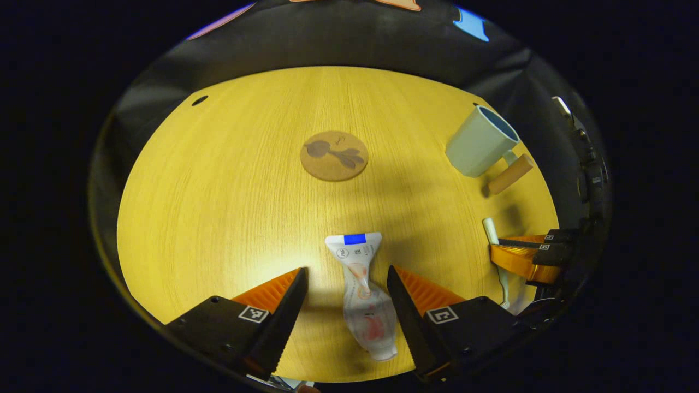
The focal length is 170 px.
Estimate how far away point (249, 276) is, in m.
0.14
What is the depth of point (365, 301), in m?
0.13
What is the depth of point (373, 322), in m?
0.12
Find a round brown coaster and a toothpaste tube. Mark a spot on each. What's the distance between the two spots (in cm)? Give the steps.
Round brown coaster: at (333, 152), depth ≈ 21.2 cm
Toothpaste tube: at (367, 306), depth ≈ 12.5 cm
Gap in the image plane ≈ 17.7 cm
Depth gap = 21.2 − 12.5 = 8.7 cm
Distance = √(gap in the image plane² + depth gap²) = √(17.7² + 8.7²) = 19.7 cm
